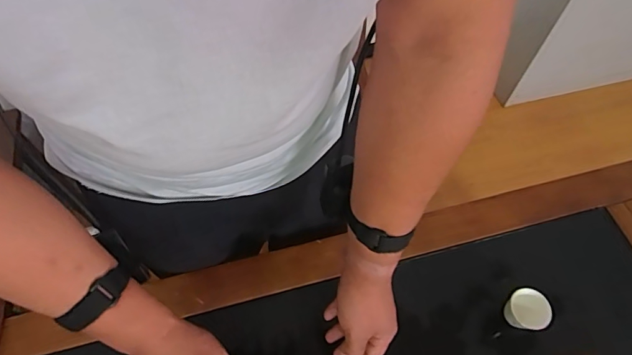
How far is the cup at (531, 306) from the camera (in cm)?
61.1
